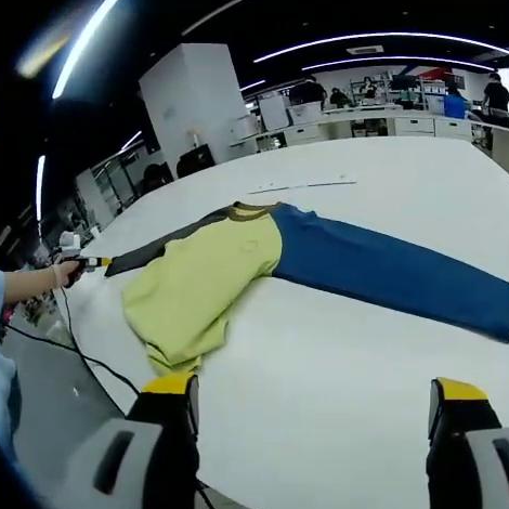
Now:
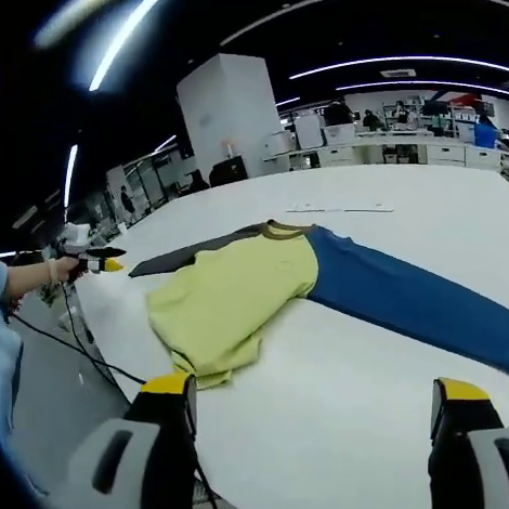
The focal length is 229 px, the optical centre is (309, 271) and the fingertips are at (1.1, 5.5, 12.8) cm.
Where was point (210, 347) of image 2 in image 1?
[180, 335]
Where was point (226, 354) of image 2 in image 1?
[194, 340]
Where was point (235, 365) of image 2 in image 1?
[204, 350]
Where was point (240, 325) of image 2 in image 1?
[207, 310]
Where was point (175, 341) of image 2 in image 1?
[148, 333]
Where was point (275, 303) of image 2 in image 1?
[240, 284]
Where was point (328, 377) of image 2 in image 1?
[296, 353]
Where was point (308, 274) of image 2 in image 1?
[272, 252]
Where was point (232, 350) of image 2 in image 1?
[200, 335]
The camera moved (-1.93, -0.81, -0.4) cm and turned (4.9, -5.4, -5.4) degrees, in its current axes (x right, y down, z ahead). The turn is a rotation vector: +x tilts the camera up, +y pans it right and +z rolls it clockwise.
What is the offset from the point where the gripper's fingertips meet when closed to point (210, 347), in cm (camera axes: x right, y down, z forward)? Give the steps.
Match in image 1: (180, 335)
Lens distortion: too large to triangulate
Estimated depth ≈ 23.3 cm
Right of the camera ≈ -11.2 cm
Down from the camera ≈ 8.6 cm
From the fingertips = (right, down, depth) - fingertips = (-11.2, 8.6, 23.3) - (1.1, 5.5, 12.8) = (-12.3, 3.1, 10.5) cm
Between the fingers? no
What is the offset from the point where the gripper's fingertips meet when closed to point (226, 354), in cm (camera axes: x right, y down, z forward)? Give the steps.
Match in image 1: (194, 340)
Lens distortion: too large to triangulate
Estimated depth ≈ 22.4 cm
Right of the camera ≈ -9.0 cm
Down from the camera ≈ 9.0 cm
From the fingertips = (right, down, depth) - fingertips = (-9.0, 9.0, 22.4) - (1.1, 5.5, 12.8) = (-10.1, 3.5, 9.6) cm
Between the fingers? no
